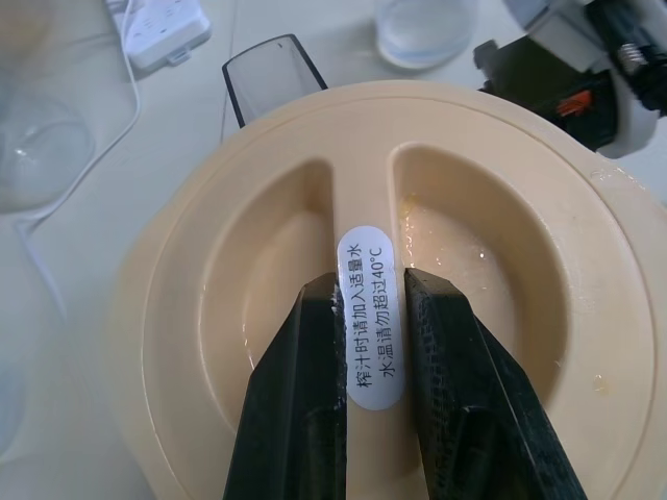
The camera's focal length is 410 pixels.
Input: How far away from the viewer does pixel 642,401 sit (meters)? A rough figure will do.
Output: 0.08
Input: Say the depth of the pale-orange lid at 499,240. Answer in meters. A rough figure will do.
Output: 0.11
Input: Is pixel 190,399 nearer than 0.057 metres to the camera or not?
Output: no
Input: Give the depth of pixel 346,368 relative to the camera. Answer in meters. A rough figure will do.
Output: 0.08
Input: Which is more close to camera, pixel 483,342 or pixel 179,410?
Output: pixel 483,342
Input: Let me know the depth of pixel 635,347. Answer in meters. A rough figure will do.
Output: 0.08
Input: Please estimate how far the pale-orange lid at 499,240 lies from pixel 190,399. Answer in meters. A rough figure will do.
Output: 0.09
